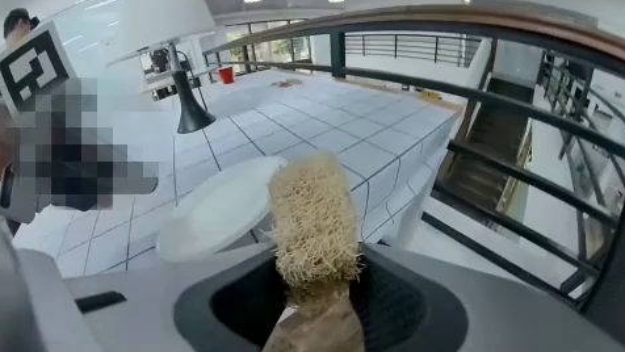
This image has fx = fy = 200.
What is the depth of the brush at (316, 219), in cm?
10.2
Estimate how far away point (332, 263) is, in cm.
8.6
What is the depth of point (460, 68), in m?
4.608
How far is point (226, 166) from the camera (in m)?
0.270
